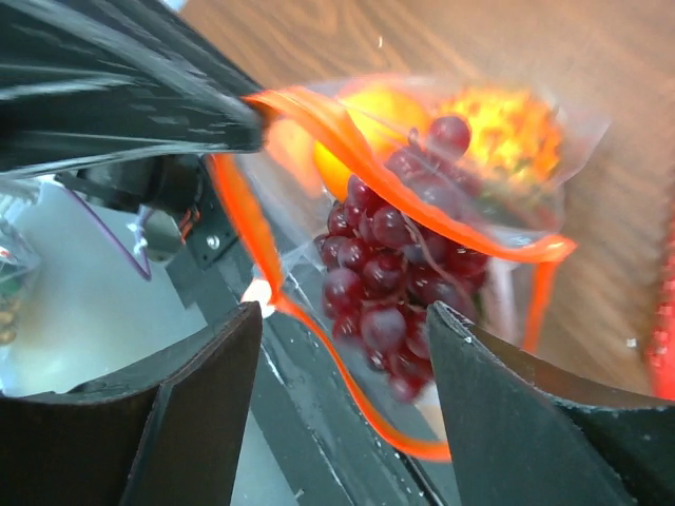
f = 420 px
Question: Along the viewing direction, how far away is the grapes? Answer in a sentence.
Answer: Looking through the camera, the grapes are about 19.0 centimeters away.

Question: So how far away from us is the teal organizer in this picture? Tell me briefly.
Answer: This photo doesn't show any teal organizer.

Question: Which is nearer to the camera, would you say: the spot at pixel (x=124, y=325) or the spot at pixel (x=498, y=429)? Answer in a sentence.
Answer: The nearer to the camera, of the spot at pixel (x=124, y=325) and the spot at pixel (x=498, y=429), is the spot at pixel (x=498, y=429).

Question: What's the 3D distance the spot at pixel (x=401, y=77) to the spot at pixel (x=31, y=382)? Answer in a sentence.
Answer: Going straight from the spot at pixel (x=401, y=77) to the spot at pixel (x=31, y=382) covers 66.2 centimeters.

